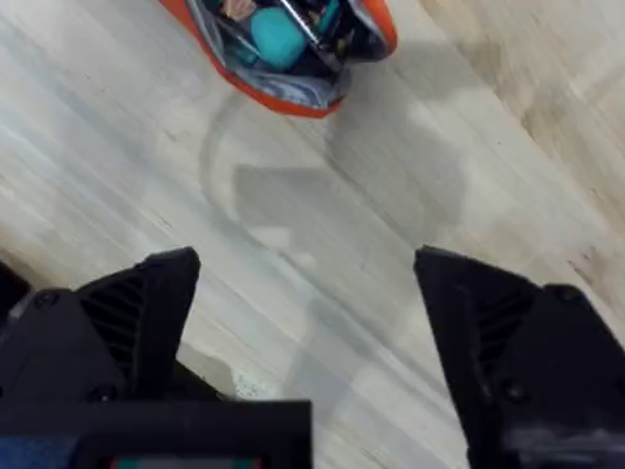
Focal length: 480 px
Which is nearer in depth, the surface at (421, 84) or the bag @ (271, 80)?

It looks like the bag @ (271, 80) is nearer.

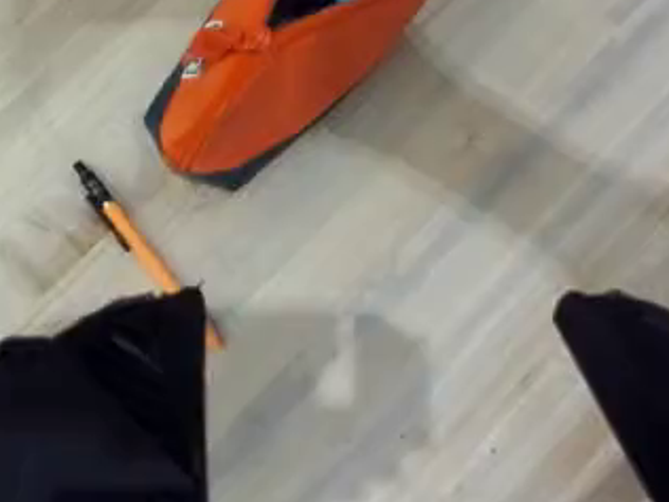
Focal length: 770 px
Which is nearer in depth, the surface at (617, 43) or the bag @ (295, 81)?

It looks like the bag @ (295, 81) is nearer.

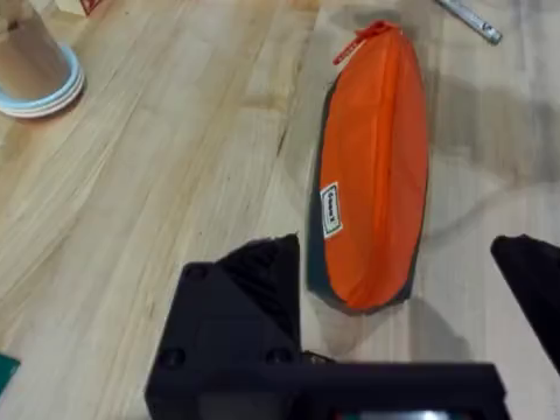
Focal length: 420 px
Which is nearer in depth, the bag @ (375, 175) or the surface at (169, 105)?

It looks like the bag @ (375, 175) is nearer.

